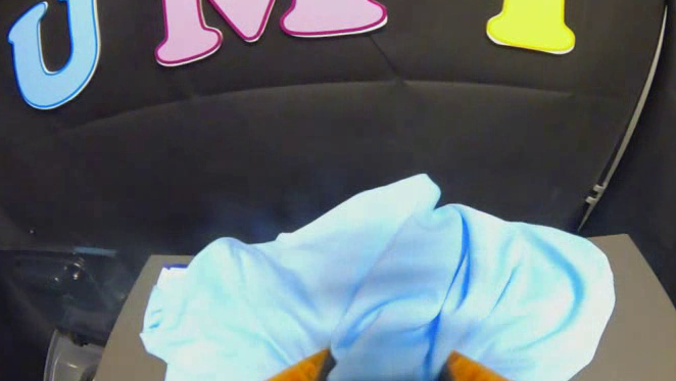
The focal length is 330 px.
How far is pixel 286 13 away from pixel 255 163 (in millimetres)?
281

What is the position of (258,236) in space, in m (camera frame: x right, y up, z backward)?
(-0.159, -0.101, -0.647)

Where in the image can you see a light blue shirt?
(380, 291)

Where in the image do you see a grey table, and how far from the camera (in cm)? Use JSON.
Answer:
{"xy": [645, 352], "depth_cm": 10.1}

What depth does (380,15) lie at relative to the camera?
0.402 m

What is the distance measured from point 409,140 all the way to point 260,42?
0.289 metres

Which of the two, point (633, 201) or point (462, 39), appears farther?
point (633, 201)

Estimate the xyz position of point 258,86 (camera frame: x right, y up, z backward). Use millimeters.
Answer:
(-122, 180, -473)

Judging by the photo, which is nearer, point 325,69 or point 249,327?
point 249,327

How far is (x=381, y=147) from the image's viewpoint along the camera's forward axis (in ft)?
1.739

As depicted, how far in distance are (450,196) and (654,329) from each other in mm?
482

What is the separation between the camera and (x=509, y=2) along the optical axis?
0.362 metres

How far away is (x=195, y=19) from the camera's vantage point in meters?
0.404

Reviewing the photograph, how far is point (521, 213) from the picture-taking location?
2.005 ft

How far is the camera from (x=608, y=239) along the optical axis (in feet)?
0.590

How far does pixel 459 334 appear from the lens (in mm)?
129

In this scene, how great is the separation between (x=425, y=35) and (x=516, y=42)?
13.9 centimetres

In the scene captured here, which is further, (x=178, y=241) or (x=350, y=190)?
(x=178, y=241)

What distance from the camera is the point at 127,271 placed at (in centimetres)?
73.9
